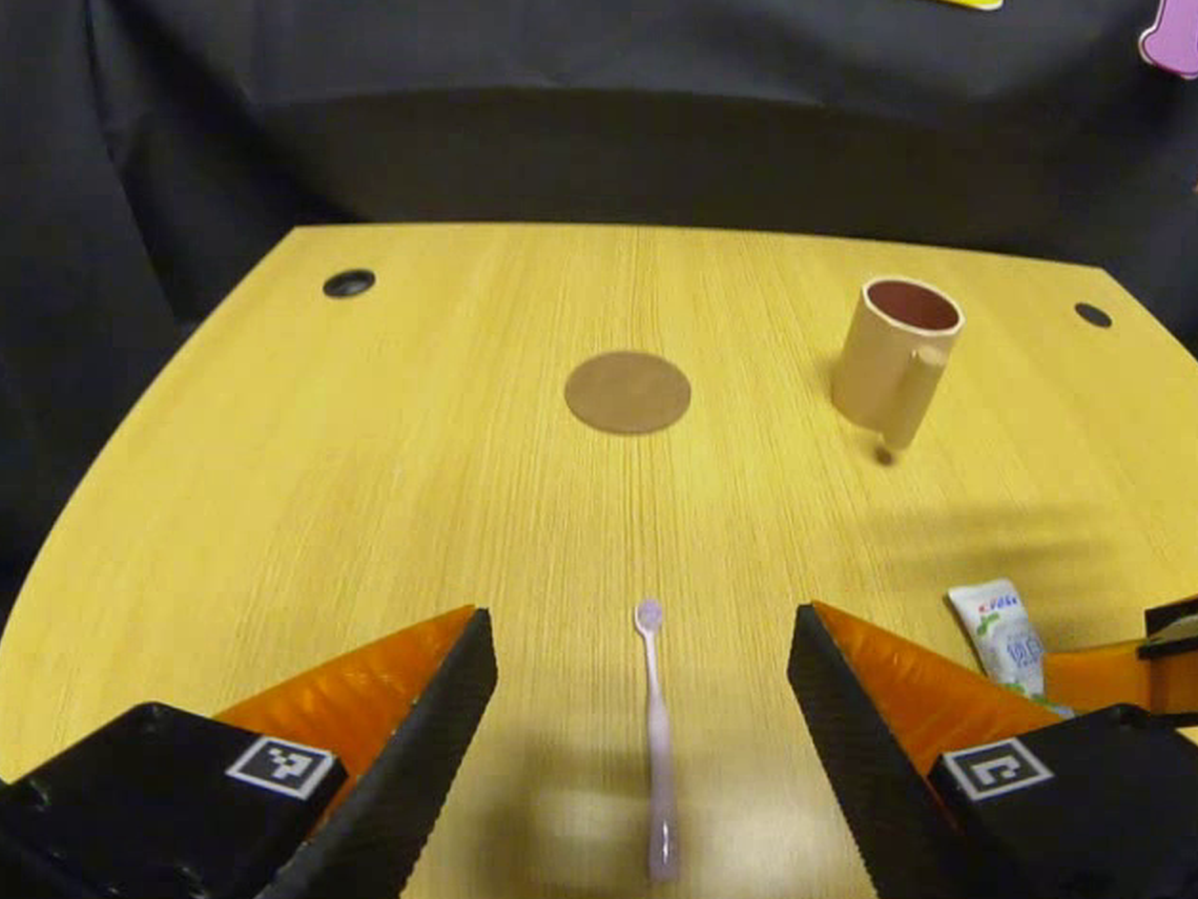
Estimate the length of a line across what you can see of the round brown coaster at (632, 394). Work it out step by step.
True size ≈ 9.1 cm
Edges: (565, 392), (691, 392)
Size in pixels = 691 − 565 = 126 px
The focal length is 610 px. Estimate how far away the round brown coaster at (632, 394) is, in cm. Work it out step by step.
Depth = focal length × true size ÷ size in pixels = 610 × 9.1 ÷ 126 = 44.1 cm
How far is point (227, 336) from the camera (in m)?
0.462
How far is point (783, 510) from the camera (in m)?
0.361
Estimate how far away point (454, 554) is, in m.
0.318
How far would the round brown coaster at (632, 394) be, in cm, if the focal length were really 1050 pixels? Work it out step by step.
Depth = focal length × true size ÷ size in pixels = 1050 × 9.1 ÷ 126 = 75.8 cm
